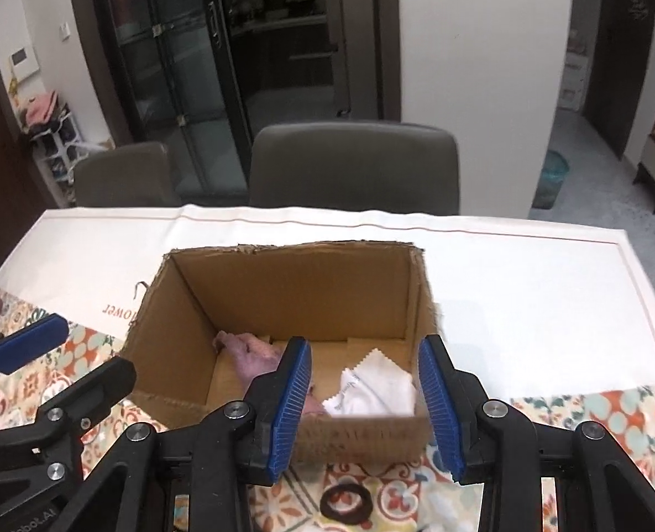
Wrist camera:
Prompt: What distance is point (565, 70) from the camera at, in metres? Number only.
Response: 2.186

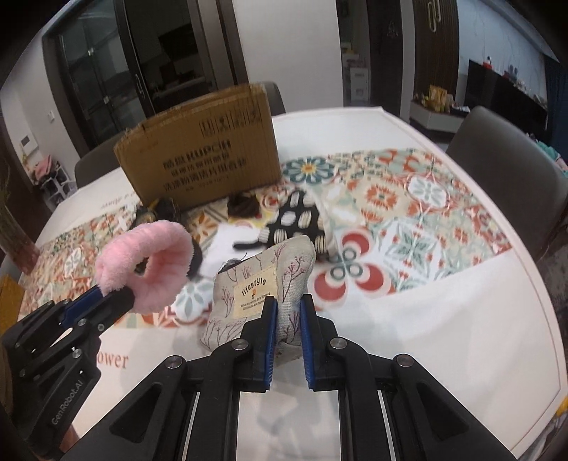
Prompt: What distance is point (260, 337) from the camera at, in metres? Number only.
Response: 0.082

